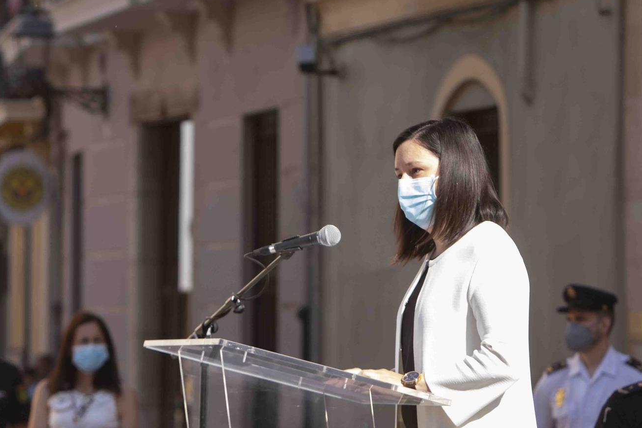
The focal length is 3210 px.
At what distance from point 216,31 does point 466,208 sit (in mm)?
21977

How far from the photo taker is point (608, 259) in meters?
20.1

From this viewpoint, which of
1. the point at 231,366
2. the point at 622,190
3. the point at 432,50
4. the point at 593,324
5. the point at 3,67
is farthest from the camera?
the point at 3,67

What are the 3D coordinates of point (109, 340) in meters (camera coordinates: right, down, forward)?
(-1.08, 0.65, 16.40)

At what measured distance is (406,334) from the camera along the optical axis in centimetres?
861

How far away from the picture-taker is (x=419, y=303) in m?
8.43

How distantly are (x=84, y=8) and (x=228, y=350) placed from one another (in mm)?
24993

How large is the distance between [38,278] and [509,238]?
119 feet

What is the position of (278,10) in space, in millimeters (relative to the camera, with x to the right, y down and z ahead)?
(-370, -1785, 28168)

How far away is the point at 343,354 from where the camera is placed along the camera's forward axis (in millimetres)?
26026

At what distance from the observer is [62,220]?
129ft

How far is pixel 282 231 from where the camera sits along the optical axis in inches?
1083

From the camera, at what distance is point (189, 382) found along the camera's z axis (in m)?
8.59

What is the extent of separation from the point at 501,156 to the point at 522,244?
2.81ft

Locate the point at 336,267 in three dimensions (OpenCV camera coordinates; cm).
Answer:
(12, 44, 2627)

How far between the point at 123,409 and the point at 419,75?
8754mm

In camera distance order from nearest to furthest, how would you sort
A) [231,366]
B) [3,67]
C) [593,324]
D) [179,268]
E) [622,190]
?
[231,366] < [593,324] < [622,190] < [179,268] < [3,67]

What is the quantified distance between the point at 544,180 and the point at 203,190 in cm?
894

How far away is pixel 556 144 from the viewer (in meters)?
21.3

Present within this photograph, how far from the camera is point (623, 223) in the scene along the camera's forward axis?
65.4ft

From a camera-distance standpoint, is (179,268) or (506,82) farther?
(179,268)

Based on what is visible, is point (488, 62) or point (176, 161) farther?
point (176, 161)

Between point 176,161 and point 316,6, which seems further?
point 176,161
